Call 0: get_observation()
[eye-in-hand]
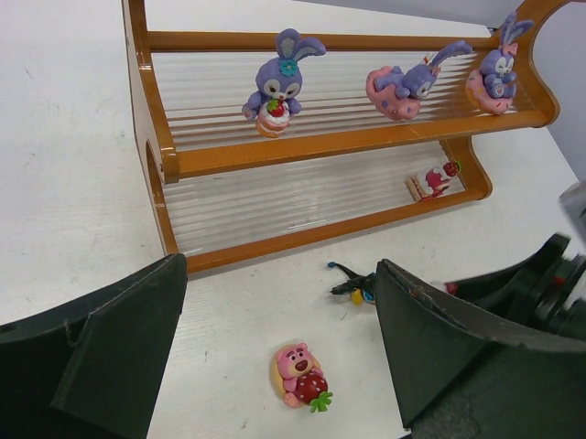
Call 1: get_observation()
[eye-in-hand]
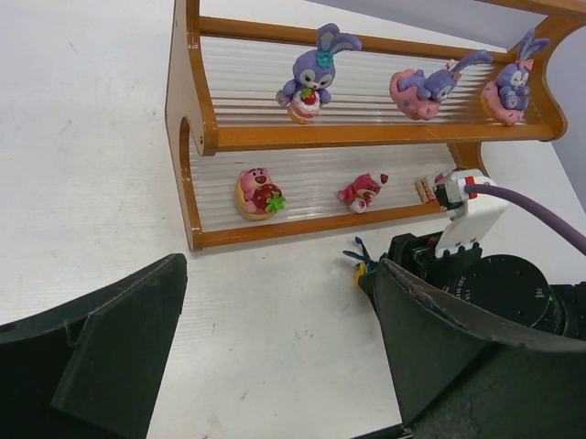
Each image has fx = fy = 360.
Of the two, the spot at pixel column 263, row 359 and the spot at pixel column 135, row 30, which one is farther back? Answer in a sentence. The spot at pixel column 135, row 30 is more distant.
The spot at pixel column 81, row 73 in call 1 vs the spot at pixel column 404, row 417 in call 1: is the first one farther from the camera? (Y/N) Y.
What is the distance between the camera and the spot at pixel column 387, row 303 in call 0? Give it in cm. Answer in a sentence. It's 12.8 cm away.
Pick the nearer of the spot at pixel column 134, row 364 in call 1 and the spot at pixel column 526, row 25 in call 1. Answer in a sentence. Pretty sure it's the spot at pixel column 134, row 364 in call 1.
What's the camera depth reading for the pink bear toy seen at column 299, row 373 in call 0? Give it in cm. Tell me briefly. Roughly 35.5 cm.
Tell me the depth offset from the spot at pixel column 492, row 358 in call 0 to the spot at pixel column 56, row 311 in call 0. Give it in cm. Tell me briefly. About 2.5 cm further away.
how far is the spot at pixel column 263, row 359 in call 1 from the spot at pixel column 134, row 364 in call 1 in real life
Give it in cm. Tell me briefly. Around 30.9 cm, point to point.
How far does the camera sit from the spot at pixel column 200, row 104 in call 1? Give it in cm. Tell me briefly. Around 27.4 cm.
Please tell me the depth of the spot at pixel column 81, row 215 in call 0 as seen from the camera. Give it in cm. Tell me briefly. Approximately 38.1 cm.
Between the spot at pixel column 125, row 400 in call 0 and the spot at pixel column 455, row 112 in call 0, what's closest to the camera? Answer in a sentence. Pretty sure it's the spot at pixel column 125, row 400 in call 0.
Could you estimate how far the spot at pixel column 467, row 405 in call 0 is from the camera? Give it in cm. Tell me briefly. About 7.1 cm from the camera.
